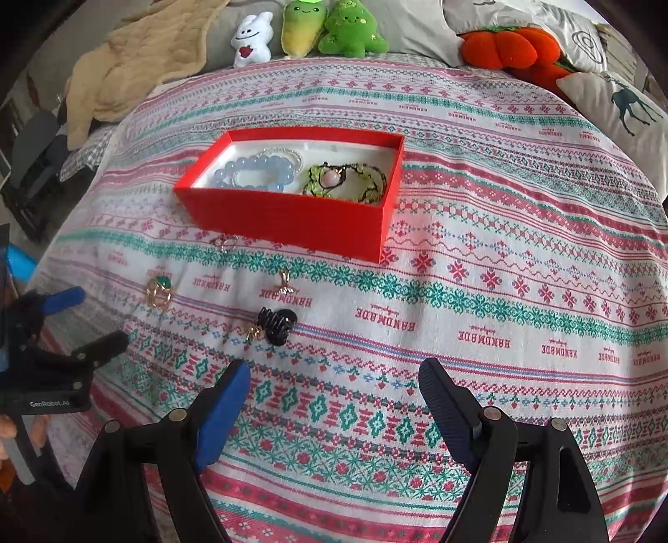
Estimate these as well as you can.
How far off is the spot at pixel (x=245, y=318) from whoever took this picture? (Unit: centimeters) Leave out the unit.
17.8
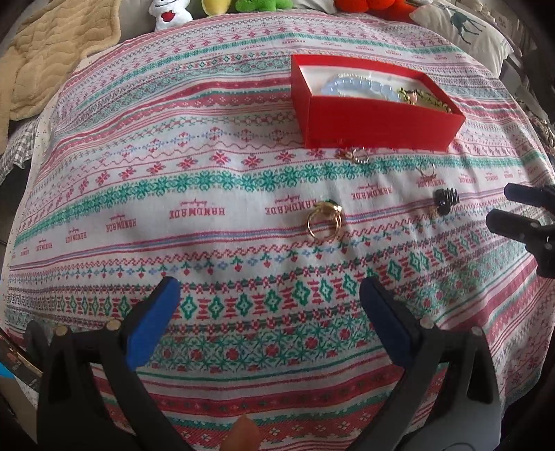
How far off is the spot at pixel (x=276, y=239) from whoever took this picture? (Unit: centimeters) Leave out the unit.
14.7
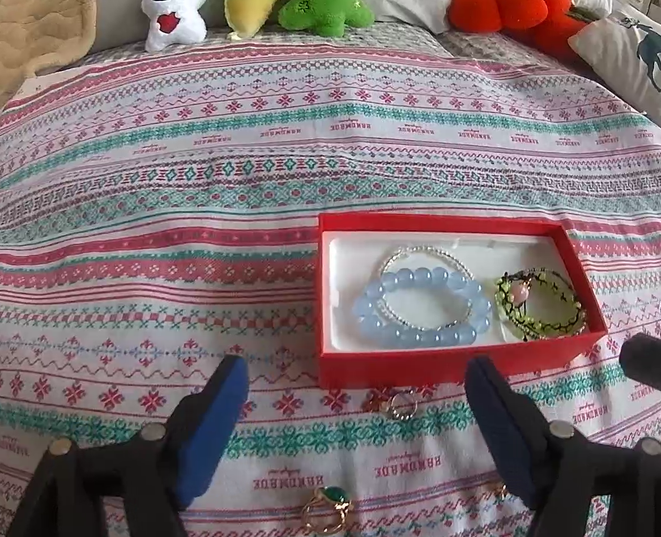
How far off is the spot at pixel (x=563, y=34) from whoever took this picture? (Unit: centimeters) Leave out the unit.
52.5
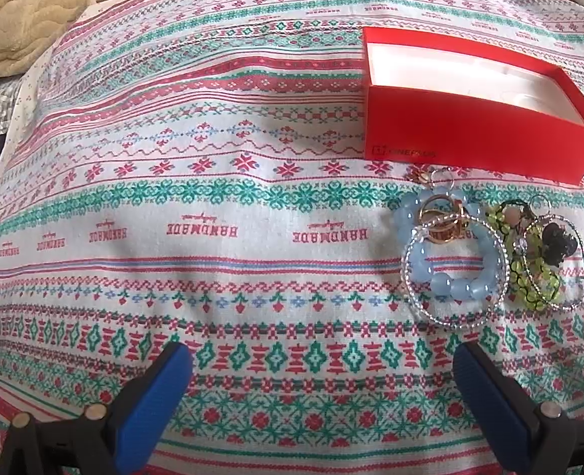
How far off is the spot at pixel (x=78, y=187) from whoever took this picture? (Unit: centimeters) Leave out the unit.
18.6
